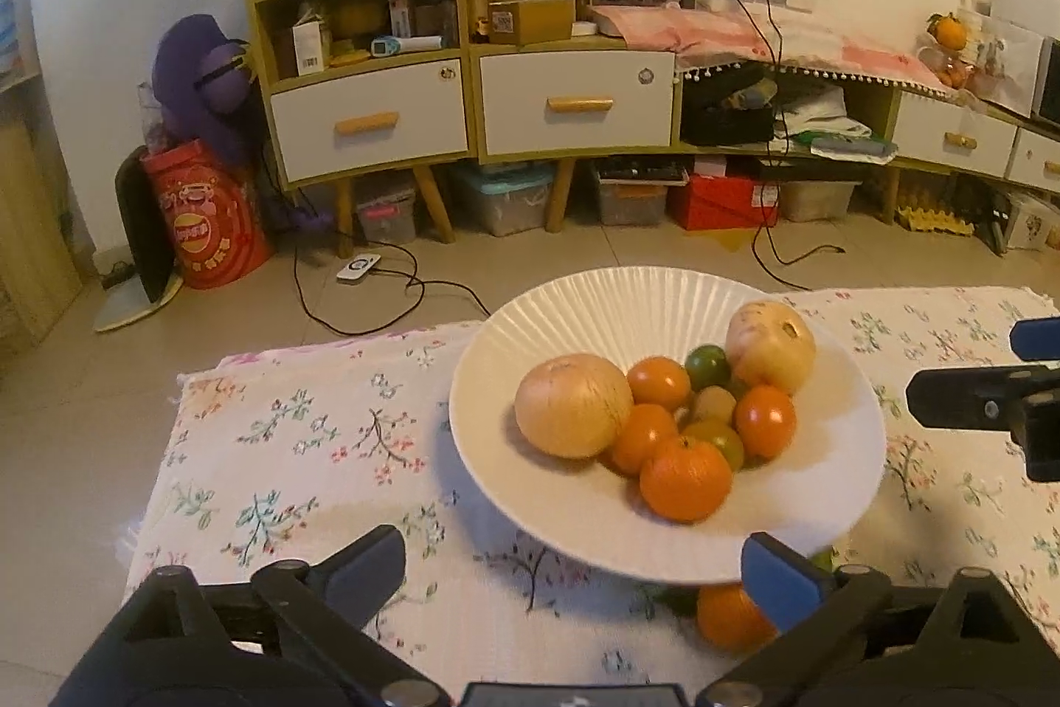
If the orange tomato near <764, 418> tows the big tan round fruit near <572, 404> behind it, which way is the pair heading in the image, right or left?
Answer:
right
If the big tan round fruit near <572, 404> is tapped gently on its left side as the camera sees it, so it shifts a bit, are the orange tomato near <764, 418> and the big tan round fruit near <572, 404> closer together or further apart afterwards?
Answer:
closer together
